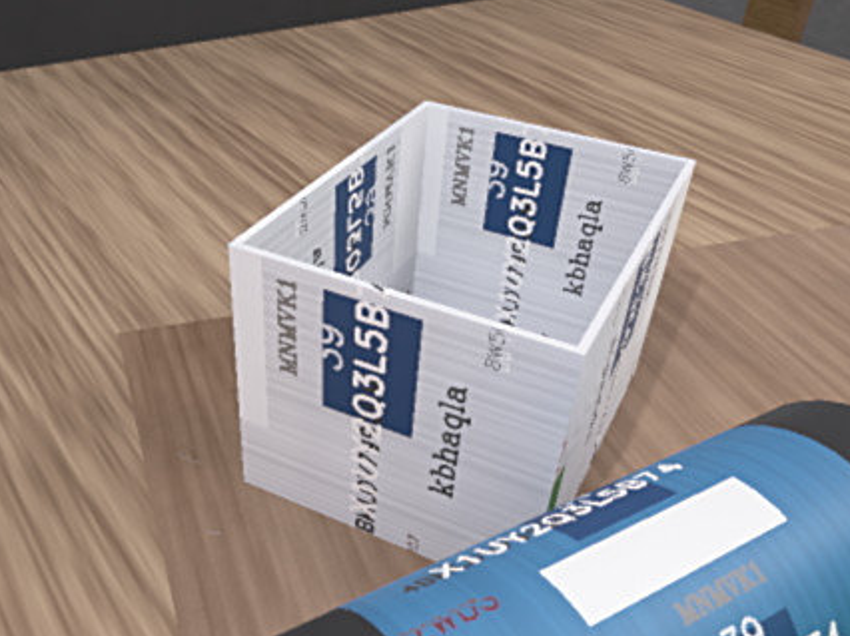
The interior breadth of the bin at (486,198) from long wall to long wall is 9 cm.
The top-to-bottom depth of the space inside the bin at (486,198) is 8 cm.
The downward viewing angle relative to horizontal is 33 degrees.
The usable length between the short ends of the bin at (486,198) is 12 cm.
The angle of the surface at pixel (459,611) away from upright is 78 degrees.
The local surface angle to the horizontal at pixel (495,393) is 90 degrees.
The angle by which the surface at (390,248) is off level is 90 degrees.
